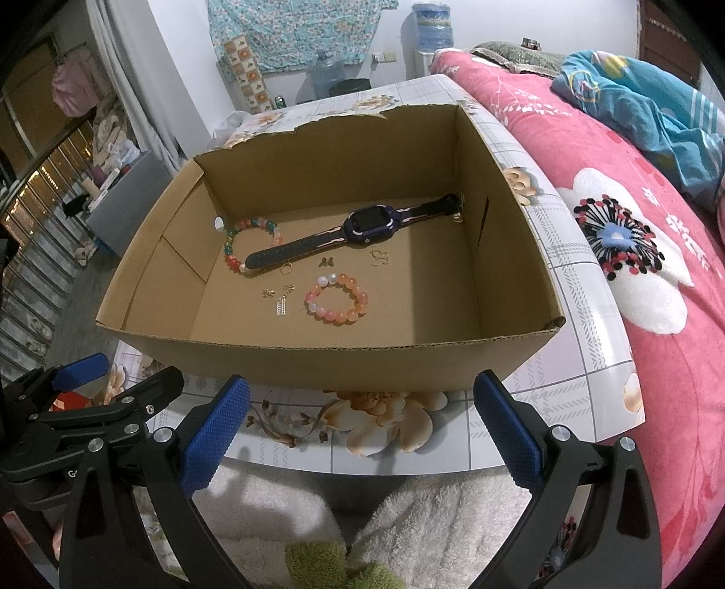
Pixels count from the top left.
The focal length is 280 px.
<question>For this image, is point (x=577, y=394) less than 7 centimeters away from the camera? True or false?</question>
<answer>false</answer>
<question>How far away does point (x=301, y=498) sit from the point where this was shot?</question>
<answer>26.2 centimeters</answer>
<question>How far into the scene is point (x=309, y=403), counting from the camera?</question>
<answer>20.8 centimeters</answer>
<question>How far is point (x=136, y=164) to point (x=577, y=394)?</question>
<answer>183.8 centimeters</answer>
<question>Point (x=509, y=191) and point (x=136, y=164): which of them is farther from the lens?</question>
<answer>point (x=136, y=164)</answer>
